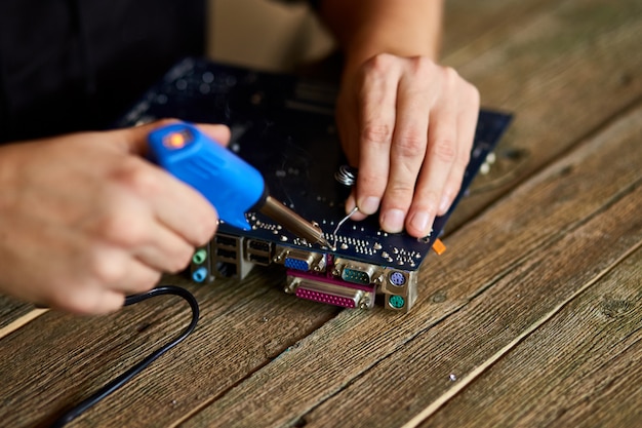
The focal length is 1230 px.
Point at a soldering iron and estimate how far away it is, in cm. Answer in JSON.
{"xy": [225, 180], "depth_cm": 66.7}
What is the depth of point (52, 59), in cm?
94.5
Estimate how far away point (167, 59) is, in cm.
106.2
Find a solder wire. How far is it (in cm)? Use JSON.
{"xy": [340, 224], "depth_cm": 76.6}
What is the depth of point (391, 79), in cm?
81.4
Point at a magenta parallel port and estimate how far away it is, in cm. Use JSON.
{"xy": [328, 280], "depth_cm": 76.1}
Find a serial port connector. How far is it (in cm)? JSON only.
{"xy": [357, 272], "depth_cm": 74.5}
